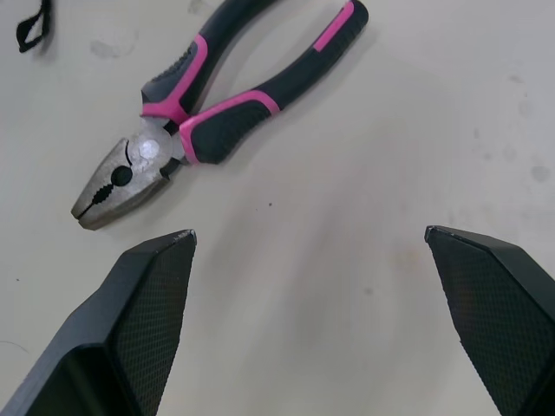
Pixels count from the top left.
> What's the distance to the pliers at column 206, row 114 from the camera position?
From where the picture was taken, the pliers at column 206, row 114 are about 5.5 inches away.
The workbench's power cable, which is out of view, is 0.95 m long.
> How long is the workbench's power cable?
0.95 m
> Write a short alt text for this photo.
A pair of pliers with black and pink handles lies on a pale, marked surface.
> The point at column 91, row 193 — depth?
From the lens, the point at column 91, row 193 is about 5.7 inches away.
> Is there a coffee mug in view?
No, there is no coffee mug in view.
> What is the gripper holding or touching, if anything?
Nothing
